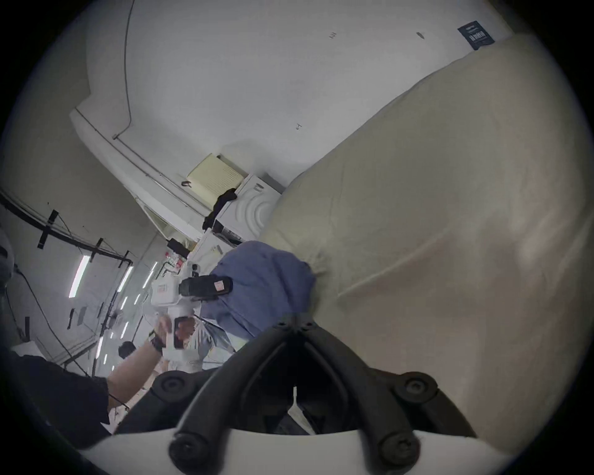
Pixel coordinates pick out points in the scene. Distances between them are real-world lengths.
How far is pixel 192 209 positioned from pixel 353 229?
2179 millimetres

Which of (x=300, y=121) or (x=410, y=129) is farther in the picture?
(x=300, y=121)

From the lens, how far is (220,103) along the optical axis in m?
1.06

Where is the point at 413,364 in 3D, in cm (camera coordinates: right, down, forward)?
(10.9, 11.8, 11.2)

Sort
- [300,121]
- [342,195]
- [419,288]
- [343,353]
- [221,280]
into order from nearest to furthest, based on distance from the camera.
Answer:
[343,353] < [419,288] < [221,280] < [342,195] < [300,121]

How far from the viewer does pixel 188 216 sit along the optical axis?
190.8 cm

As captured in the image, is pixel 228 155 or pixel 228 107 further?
pixel 228 155

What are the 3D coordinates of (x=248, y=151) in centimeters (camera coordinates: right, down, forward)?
(-43.9, -78.6, 144.4)

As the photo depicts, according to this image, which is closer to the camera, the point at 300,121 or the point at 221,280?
the point at 221,280

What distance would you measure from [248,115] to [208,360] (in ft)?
6.88

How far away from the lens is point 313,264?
37.6cm

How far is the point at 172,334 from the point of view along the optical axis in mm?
280

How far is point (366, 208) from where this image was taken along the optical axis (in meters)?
0.33

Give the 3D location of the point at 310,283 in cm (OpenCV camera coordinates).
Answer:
(2.5, 8.6, 32.5)

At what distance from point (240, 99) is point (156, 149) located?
1849 millimetres

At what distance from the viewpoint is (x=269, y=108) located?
3.281ft

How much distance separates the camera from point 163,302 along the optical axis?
0.29 metres

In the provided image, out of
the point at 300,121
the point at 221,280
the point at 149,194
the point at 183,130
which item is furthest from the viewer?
the point at 149,194

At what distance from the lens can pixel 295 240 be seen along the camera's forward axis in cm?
54.5

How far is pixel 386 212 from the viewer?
0.893 ft

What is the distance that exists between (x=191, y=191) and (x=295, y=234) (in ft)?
6.38

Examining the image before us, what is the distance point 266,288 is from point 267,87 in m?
1.22

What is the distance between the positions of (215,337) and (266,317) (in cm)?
125.2
